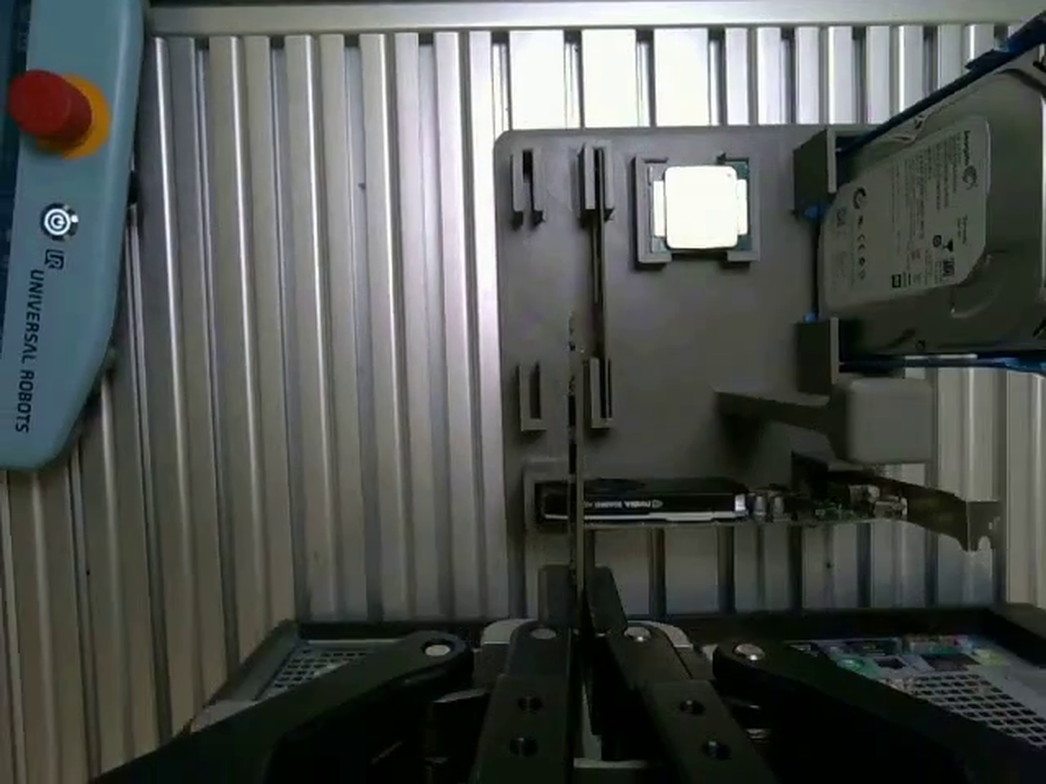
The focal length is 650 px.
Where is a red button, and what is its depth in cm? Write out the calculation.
Position in the image: (49, 106)
Edge pixels: (38, 140), (60, 76)
Apparent span = √((60 − 38)² + (140 − 76)²) = 68 px
Actual span ≈ 3.0 cm
Depth = focal length × actual span / apparent span = 650 × 3.0 / 68 = 28.7 cm
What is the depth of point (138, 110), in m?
0.340
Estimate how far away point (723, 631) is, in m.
0.344
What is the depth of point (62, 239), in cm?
30.4
